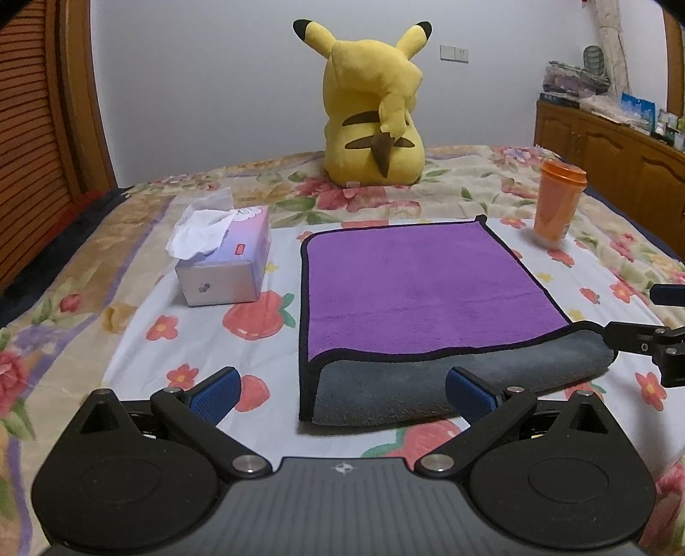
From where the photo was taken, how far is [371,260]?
0.414m

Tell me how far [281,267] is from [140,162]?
1688 millimetres

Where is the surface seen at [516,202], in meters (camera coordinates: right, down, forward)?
(0.394, -0.216, 0.637)

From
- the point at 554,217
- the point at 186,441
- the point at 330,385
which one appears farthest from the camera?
the point at 554,217

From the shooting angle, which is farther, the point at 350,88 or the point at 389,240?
the point at 350,88

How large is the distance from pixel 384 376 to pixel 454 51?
1857 mm

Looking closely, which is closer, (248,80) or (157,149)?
(248,80)

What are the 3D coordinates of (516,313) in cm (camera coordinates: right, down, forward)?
(19.2, 2.0, 32.1)

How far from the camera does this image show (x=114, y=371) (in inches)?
10.48

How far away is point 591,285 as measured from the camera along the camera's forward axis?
36.4 cm

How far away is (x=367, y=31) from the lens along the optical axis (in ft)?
3.993

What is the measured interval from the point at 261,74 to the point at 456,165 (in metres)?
1.158

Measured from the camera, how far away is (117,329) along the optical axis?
1.139 ft

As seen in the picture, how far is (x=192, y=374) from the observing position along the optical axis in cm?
27.2

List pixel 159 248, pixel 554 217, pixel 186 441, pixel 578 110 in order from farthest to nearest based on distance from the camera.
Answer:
pixel 578 110 > pixel 159 248 > pixel 554 217 > pixel 186 441

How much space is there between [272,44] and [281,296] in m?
1.547

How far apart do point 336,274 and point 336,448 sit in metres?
0.224

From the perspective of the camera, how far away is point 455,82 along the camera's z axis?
1422mm

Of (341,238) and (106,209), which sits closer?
(341,238)

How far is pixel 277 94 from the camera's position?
1383mm

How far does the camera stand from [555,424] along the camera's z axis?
2.69 inches

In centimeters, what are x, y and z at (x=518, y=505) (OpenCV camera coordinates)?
(3.2, 3.8, 4.2)

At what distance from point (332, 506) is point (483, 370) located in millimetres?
228
